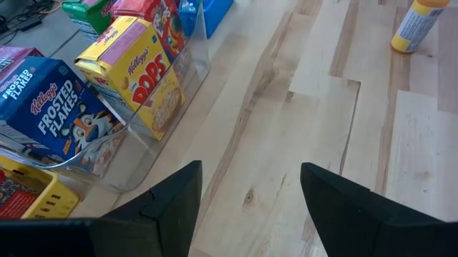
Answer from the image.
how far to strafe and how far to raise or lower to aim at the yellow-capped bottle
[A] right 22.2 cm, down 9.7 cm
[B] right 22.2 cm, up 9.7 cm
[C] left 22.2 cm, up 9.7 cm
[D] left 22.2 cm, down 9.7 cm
B

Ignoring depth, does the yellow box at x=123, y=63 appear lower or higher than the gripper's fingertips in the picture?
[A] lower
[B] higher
B

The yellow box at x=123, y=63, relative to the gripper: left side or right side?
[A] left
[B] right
A

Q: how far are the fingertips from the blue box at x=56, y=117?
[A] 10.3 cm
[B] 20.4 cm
B

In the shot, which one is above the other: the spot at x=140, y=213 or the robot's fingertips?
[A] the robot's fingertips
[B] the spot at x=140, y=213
A

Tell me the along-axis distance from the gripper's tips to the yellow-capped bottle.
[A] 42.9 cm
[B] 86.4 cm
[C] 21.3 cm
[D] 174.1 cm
C

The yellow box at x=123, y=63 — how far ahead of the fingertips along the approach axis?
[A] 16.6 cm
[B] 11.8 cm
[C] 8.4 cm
B

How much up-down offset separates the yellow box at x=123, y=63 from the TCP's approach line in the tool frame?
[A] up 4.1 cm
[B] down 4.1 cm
A

